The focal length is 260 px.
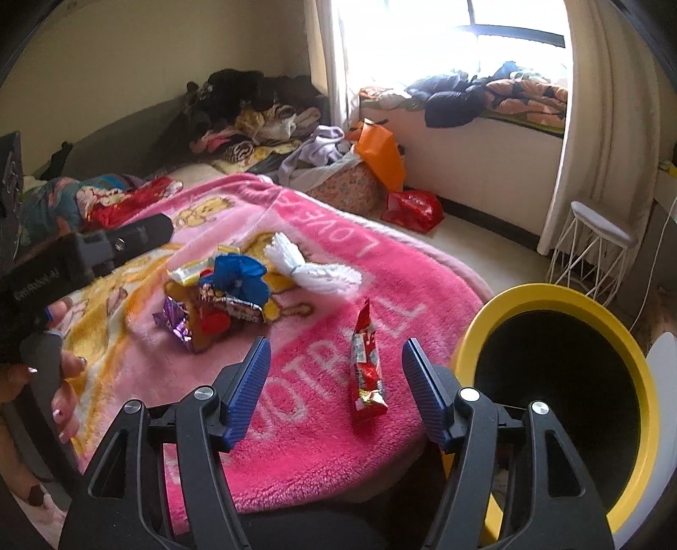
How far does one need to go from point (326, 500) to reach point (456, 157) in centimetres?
155.0

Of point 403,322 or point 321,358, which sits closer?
point 321,358

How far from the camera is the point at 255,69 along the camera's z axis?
5.768 feet

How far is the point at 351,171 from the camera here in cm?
133.8

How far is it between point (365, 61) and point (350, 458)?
2205mm

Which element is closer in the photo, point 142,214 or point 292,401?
point 292,401

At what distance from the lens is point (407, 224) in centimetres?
139.9

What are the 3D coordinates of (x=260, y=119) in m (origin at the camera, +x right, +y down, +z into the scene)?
(-0.489, -1.011, 1.384)

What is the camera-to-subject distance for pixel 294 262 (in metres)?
0.31

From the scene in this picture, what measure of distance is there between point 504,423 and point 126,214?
1176 millimetres

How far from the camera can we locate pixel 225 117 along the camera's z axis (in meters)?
1.31

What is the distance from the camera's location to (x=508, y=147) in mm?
972

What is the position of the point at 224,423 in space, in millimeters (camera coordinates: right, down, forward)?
(-34, 44, 64)

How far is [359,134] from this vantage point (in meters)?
1.37

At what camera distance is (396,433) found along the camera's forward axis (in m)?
0.17

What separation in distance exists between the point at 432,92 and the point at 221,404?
1.64 meters

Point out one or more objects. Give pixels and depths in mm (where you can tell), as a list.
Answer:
- red snack wrapper [365, 368]: 197 mm
- yellow-rimmed black bin [562, 380]

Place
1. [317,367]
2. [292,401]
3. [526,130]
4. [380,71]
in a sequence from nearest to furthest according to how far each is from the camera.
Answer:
[292,401] < [317,367] < [526,130] < [380,71]
